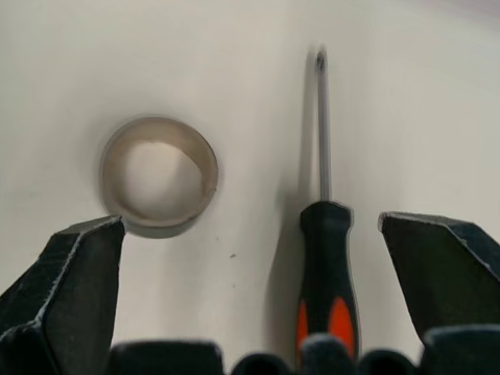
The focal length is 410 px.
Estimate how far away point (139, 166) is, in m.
0.172
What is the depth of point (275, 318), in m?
0.173
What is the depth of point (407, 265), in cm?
9.2
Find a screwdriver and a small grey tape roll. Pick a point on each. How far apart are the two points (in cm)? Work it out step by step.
Screwdriver: pixel (327, 307), depth ≈ 16.9 cm
Small grey tape roll: pixel (145, 130), depth ≈ 17.1 cm
Gap across the image ≈ 10.5 cm
Depth gap = 17.1 - 16.9 = 0.2 cm
Straight-line distance = sqrt(gap across the image^2 + depth gap^2) = sqrt(10.5^2 + 0.2^2) = 10.5 cm
